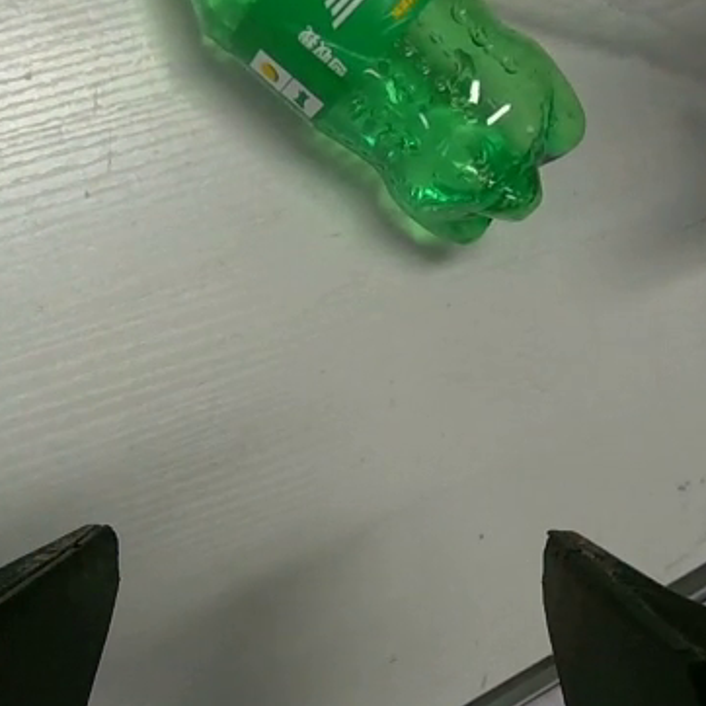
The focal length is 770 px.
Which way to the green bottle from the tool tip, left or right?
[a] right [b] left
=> [a] right
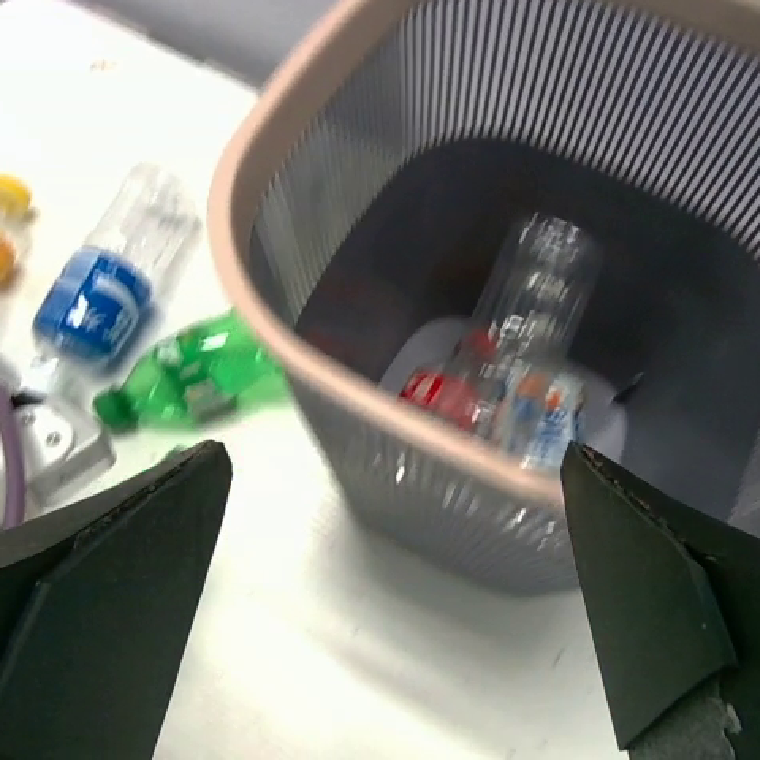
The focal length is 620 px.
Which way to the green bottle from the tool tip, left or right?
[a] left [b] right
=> [a] left
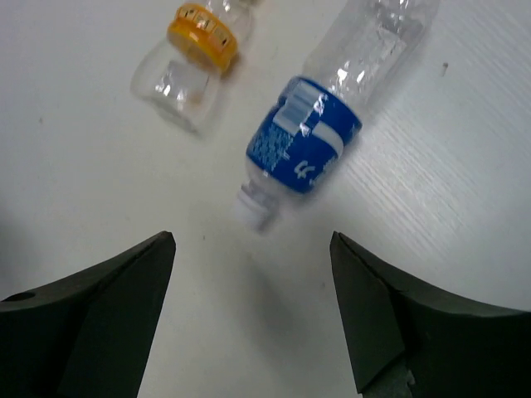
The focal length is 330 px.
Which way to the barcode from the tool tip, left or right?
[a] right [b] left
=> [a] right
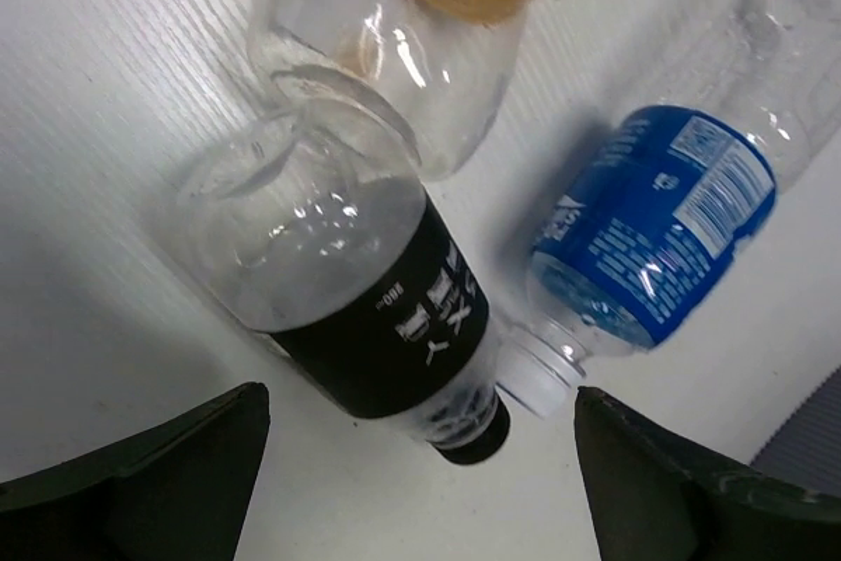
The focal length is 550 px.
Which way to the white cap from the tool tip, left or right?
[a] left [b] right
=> [b] right
